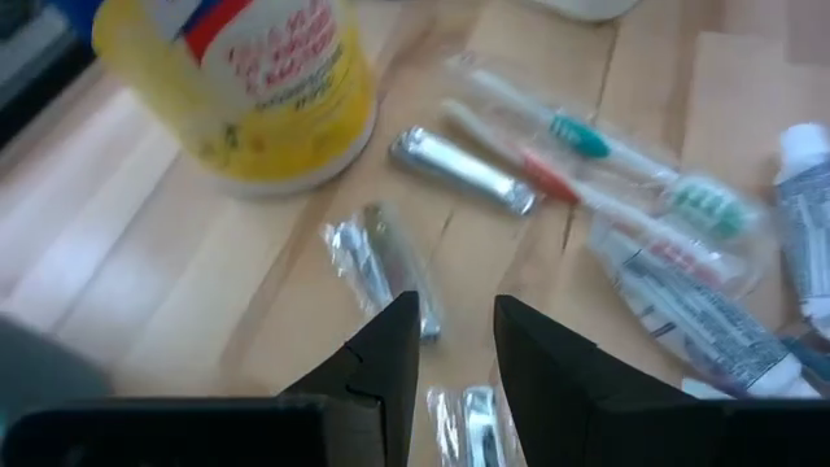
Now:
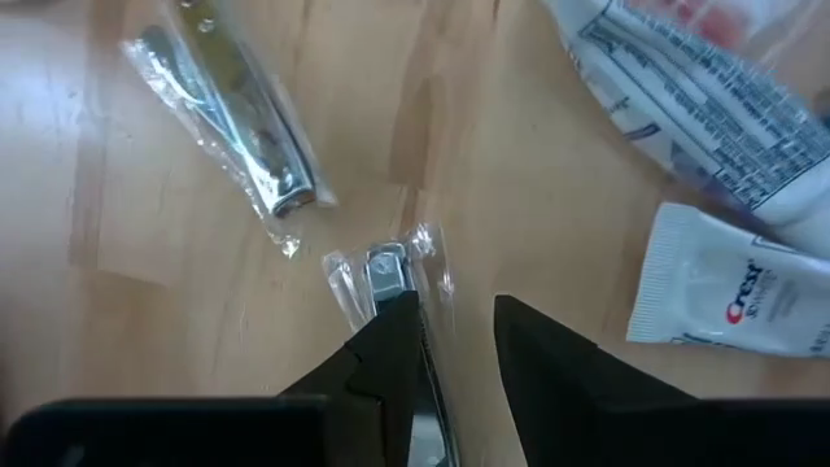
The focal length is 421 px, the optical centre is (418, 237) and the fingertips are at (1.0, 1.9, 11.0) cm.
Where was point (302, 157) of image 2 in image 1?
[432, 312]
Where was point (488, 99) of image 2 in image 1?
[556, 301]
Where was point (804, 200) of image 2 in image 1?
[779, 386]
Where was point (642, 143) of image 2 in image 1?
[664, 338]
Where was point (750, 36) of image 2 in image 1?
[722, 283]
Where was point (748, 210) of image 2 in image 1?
[744, 389]
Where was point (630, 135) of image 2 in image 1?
[655, 333]
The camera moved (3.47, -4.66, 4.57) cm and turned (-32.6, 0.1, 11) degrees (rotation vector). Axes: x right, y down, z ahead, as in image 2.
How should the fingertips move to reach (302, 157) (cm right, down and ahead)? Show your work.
Same point in image 1: (432, 312)
Lens distortion: small
Without the rotation = (432, 312) rotated by (32.6, -0.1, -11) degrees = (423, 60)
Shift in x = 423 - 302 = 121 px
Pixels from centre = 423 - 418 = 5 px
Depth = (focal length * move right - pixels from centre * move ahead) / shift = (421 * 3.47 - 5 * 4.57) / 121 = (1460.87 - 22.85) / 121 = 1438.02 / 121 = 11.9 cm
Right of the camera = (x - centre x) * depth / focal length = (302 - 418) * 11.9 / 421 = -3.3 cm
Down from the camera = (y - centre y) * depth / focal length = (157 - 237) * 11.9 / 421 = -2.3 cm
From the fingertips = (right, down, depth) - fingertips = (-3.3, -2.3, 11.9) - (1.0, 1.9, 11.0) = (-4.3, -4.2, 0.9) cm
Would the fingertips close on that exact spot? no
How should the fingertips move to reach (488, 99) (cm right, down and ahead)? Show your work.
Same point in image 1: (556, 301)
Lens distortion: small
Without the rotation = (556, 301) rotated by (32.6, -0.1, -11) degrees = (555, 19)
Shift in y = 19 - 99 = -80 px
Pixels from centre = 19 - 237 = -218 px
Depth = (focal length * move down - pixels from centre * move ahead) / shift = (421 * (-4.66) - (-218) * 4.57) / (-80) = (-1961.86 - (-996.26)) / (-80) = -965.6 / (-80) = 12.1 cm
Right of the camera = (x - centre x) * depth / focal length = (488 - 418) * 12.1 / 421 = 2.0 cm
Down from the camera = (y - centre y) * depth / focal length = (99 - 237) * 12.1 / 421 = -4.0 cm
From the fingertips = (right, down, depth) - fingertips = (2.0, -4.0, 12.1) - (1.0, 1.9, 11.0) = (1.0, -5.9, 1.1) cm
Would the fingertips close on that exact spot? no
